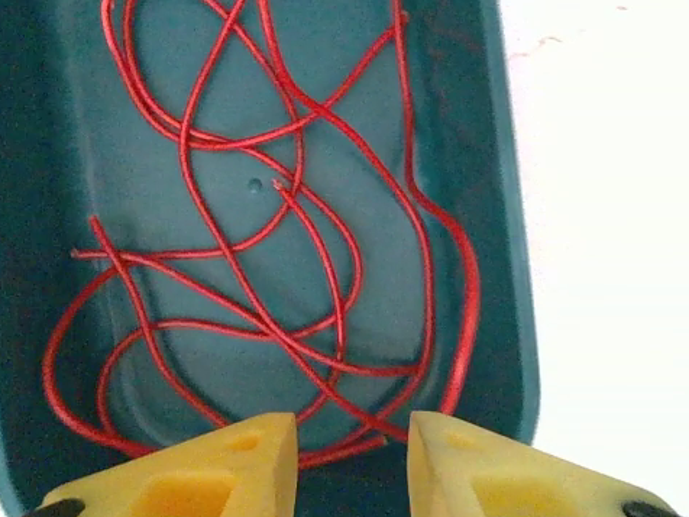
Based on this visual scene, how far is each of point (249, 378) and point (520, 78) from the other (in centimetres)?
16.6

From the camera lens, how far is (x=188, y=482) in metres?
0.07

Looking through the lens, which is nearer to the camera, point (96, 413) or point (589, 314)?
point (96, 413)

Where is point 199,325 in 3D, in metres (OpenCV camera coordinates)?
(-0.057, 0.026, 0.226)

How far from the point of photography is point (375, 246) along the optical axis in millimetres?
231

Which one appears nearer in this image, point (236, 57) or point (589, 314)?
point (236, 57)

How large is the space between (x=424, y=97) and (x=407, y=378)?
0.371 feet

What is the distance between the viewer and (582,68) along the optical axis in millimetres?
236

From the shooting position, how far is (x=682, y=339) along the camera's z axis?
248 mm

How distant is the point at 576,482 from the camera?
0.07 metres

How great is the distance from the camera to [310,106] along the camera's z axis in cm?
21.4

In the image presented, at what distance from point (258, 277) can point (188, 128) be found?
0.06 meters

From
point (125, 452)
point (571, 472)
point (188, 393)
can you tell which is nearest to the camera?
point (571, 472)

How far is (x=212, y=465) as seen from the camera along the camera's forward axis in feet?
0.24

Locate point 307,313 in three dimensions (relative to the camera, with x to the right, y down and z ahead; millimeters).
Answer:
(-15, 22, 231)

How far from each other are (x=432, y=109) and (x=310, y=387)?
0.395ft

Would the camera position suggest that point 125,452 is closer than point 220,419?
Yes

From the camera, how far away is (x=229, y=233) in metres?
0.23

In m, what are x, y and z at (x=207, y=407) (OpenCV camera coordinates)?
(-0.054, 0.059, 0.229)

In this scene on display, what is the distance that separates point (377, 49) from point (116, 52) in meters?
0.10

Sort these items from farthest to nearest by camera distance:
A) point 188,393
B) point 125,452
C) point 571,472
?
point 188,393
point 125,452
point 571,472

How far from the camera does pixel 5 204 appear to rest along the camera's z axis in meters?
0.18

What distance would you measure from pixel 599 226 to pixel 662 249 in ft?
0.10
